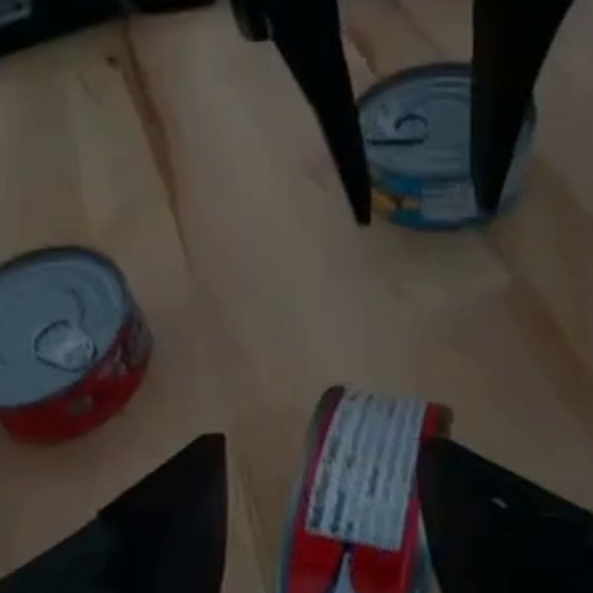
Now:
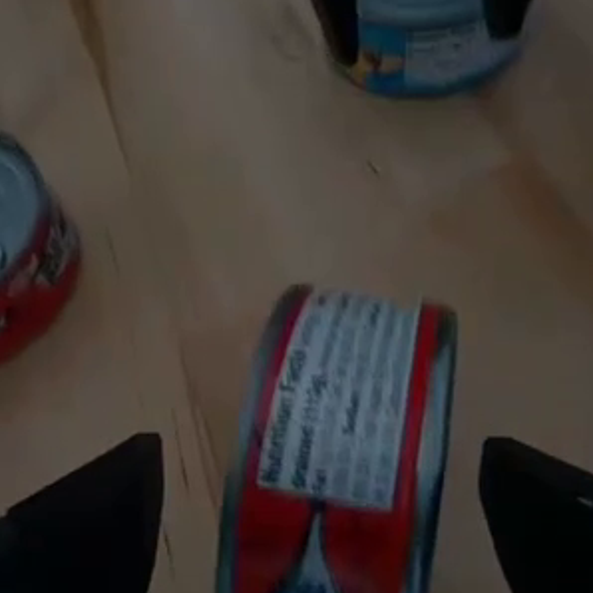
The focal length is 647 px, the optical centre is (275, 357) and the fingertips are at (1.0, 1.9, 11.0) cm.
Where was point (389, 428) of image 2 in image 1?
[399, 493]
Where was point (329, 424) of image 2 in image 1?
[356, 489]
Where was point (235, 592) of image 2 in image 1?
out of view
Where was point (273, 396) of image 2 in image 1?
[317, 466]
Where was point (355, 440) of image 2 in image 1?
[374, 500]
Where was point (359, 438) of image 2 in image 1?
[377, 499]
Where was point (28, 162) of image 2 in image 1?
[117, 274]
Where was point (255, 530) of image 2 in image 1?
[302, 565]
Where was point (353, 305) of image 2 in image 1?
[375, 403]
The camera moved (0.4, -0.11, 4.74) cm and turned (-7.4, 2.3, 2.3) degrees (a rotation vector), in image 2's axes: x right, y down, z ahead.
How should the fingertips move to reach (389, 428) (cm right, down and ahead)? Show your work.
Same point in image 1: (399, 493)
Lens distortion: small
With the camera's turn undone = (399, 493) rotated by (7.4, -2.3, -2.3) degrees = (374, 403)
Shift in y = 403 - 428 = -25 px
Pixels from centre = 403 - 357 = 46 px
Depth = (focal length * move down - pixels from centre * move ahead) / shift = (647 * (-0.11) - 46 * 4.74) / (-25) = (-71.17 - 218.04) / (-25) = -289.21 / (-25) = 11.6 cm
Right of the camera = (x - centre x) * depth / focal length = (389 - 275) * 11.6 / 647 = 2.0 cm
Down from the camera = (y - centre y) * depth / focal length = (428 - 357) * 11.6 / 647 = 1.3 cm
Offset = (right, down, depth) - fingertips = (2.0, 1.3, 11.6) - (1.0, 1.9, 11.0) = (1.0, -0.6, 0.6) cm
Between the fingers? maybe
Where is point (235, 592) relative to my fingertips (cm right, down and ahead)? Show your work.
Same point in image 1: out of view, so can't triangulate
Depth by eye: about 10.9 cm
Right of the camera = (x - centre x) * depth / focal length = (235 - 275) * 10.9 / 647 = -0.7 cm
Down from the camera = (y - centre y) * depth / focal length = (592 - 357) * 10.9 / 647 = 4.0 cm
Offset = (right, down, depth) - fingertips = (-0.7, 4.0, 10.9) - (1.0, 1.9, 11.0) = (-1.7, 2.1, -0.1) cm
Between the fingers? no
